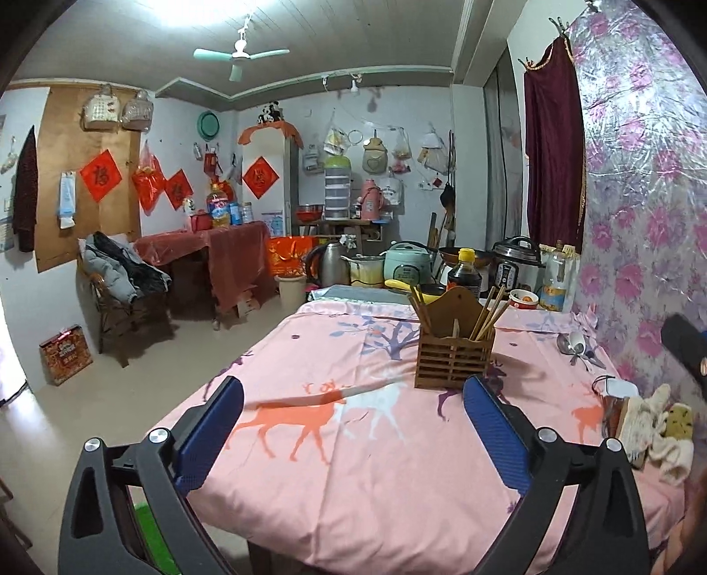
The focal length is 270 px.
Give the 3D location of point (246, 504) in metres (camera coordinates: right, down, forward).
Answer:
(-0.141, 0.279, 0.251)

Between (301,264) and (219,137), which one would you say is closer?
(301,264)

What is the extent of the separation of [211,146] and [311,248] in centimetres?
190.1

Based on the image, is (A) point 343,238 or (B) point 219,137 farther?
(B) point 219,137

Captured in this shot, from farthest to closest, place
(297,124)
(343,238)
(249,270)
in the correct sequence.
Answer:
(297,124) → (343,238) → (249,270)

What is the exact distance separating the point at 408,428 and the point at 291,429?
0.645ft

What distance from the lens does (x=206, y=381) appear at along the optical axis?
1328 millimetres

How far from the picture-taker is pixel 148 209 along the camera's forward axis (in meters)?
1.934

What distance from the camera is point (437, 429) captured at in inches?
15.78

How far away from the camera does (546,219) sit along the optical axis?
104.2 centimetres

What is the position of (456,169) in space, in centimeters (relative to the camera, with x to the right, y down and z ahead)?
(95.6, -110.5, 225.7)

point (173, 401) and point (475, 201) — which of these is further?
point (475, 201)

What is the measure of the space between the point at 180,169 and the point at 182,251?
1319mm

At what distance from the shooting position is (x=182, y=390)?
1217 mm

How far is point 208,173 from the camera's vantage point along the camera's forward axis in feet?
8.675

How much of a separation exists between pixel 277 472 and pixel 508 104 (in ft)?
10.084

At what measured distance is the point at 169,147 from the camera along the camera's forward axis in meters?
2.025

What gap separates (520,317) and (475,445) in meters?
0.615

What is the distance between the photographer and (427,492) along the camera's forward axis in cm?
28.0

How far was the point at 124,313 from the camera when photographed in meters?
1.614

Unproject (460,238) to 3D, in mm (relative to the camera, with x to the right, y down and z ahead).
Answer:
(1015, -469, 2431)

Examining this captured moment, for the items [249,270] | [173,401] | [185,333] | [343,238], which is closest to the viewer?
[173,401]

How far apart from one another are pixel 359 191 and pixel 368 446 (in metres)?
2.530
